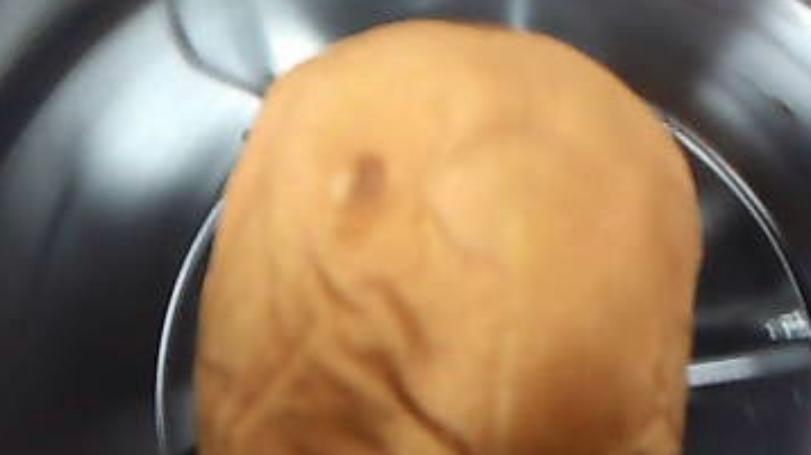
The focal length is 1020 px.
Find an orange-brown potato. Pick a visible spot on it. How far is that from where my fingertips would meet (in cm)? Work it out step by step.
Where the fingertips would meet: at (417, 452), depth ≈ 12.3 cm
Orange-brown potato: at (441, 417), depth ≈ 7.8 cm
Ahead = object depth − fingertip depth = 7.8 − 12.3 = -4.5 cm
Right of the fingertips ≈ 0.2 cm
Down from the fingertips ≈ -1.3 cm
Distance = √(ahead² + right² + down²) = √((-4.5)² + 0.2² + (-1.3)²) = 4.7 cm
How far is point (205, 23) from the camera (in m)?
0.13
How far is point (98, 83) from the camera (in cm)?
13.1
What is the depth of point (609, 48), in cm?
13.0
